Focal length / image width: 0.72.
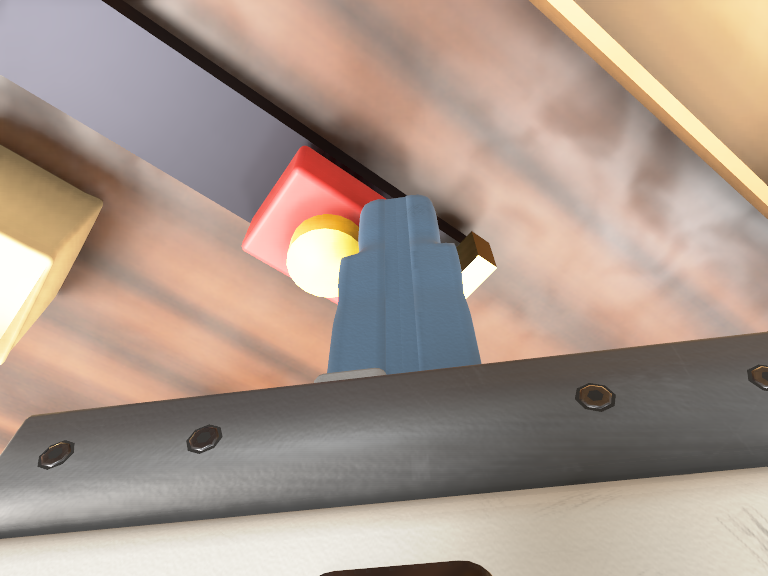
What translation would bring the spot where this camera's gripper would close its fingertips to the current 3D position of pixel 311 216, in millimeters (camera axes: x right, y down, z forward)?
(-26, -4, 4)

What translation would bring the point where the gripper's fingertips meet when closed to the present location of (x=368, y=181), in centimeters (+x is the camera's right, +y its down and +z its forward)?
(-1.0, -1.7, 1.9)

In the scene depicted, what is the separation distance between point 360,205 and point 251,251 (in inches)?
1.46

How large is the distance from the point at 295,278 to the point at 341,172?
0.120 feet

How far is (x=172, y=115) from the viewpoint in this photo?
0.557ft

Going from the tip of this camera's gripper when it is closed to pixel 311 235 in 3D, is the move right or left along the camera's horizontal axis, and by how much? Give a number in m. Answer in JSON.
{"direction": "left", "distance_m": 0.025}

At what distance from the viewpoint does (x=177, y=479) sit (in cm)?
6.9

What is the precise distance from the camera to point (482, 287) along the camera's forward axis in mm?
218

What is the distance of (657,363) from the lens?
2.87 inches

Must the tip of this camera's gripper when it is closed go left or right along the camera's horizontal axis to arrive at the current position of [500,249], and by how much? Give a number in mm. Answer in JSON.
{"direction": "right", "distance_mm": 38}

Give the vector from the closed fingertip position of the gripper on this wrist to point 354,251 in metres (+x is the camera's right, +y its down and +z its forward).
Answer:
(-0.013, 0.007, -0.001)

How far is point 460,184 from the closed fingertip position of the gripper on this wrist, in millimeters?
42

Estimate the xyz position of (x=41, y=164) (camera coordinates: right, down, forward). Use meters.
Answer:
(-0.115, -0.041, 0.189)

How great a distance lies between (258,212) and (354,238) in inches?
1.50

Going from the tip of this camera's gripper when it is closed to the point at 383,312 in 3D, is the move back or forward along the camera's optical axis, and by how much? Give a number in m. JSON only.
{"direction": "back", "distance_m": 0.051}

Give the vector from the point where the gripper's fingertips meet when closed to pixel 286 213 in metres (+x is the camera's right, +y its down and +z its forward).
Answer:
(-0.034, -0.005, 0.003)

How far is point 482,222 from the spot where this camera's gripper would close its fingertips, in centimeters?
5.0

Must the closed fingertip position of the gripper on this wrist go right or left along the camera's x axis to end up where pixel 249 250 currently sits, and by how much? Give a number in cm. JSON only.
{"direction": "left", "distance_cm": 4.6}

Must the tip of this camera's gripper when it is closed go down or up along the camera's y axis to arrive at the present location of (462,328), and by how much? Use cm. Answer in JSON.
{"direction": "down", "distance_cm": 2.5}

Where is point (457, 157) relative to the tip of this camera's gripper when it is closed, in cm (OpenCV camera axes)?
(2.0, -2.6, 2.5)
